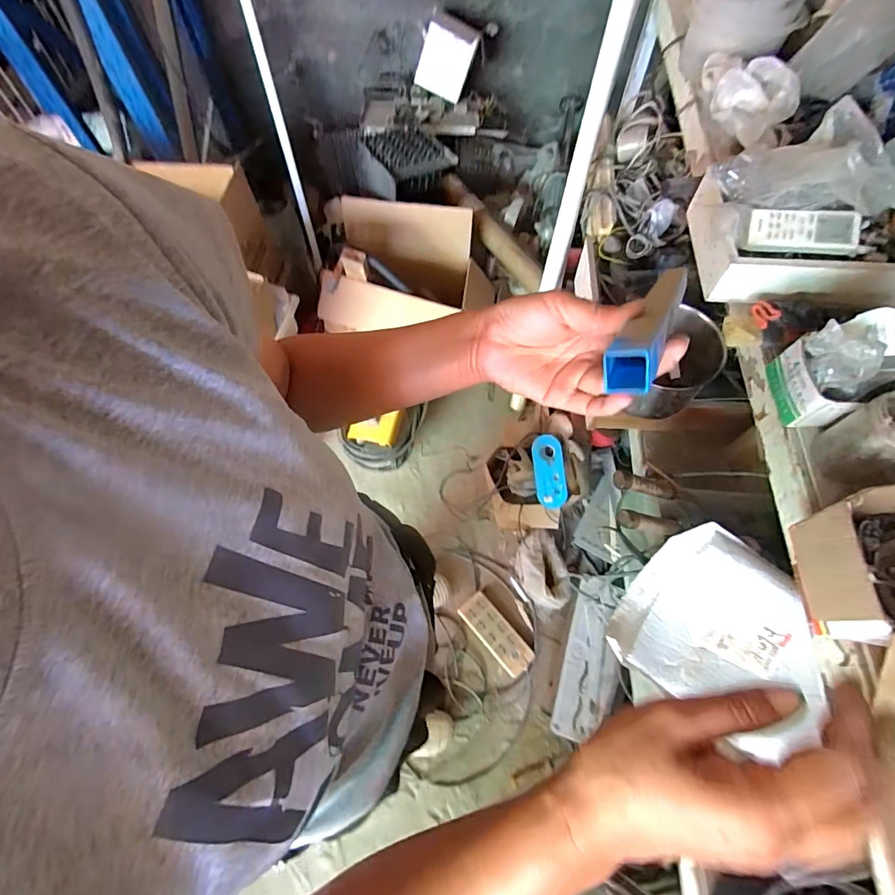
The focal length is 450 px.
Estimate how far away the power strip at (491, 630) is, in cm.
125.3
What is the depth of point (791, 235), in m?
0.550
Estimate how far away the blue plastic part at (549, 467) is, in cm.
118.2
